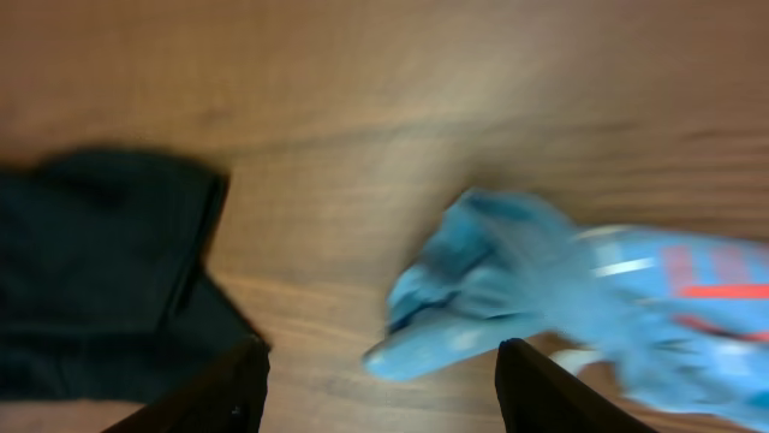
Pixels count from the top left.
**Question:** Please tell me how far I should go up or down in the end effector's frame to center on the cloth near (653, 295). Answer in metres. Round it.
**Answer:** The up/down move of the end effector in its own frame that lines it up with the cloth near (653, 295) is 0.06 m down.

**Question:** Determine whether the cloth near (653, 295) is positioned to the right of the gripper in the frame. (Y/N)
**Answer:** Y.

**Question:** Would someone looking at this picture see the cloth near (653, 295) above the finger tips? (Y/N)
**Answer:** Y.

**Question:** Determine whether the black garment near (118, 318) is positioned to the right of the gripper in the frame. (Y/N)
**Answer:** N.

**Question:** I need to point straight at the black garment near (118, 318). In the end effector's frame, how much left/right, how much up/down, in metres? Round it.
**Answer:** The gripper should go 0.20 m left and 0.12 m down.

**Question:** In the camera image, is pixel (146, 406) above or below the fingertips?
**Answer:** Pixel (146, 406) appears below the fingertips in the camera image.

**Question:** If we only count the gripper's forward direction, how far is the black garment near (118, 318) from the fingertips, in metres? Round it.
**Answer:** Around 0.16 m forward.

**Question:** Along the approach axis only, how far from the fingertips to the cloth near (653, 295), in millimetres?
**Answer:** 111 mm in the pointing direction.

